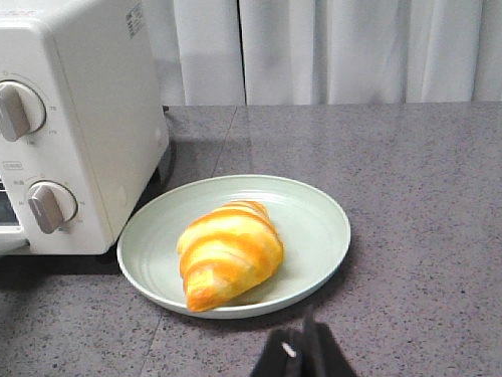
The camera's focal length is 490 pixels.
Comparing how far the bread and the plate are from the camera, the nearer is the bread.
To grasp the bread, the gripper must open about 7.8 cm.
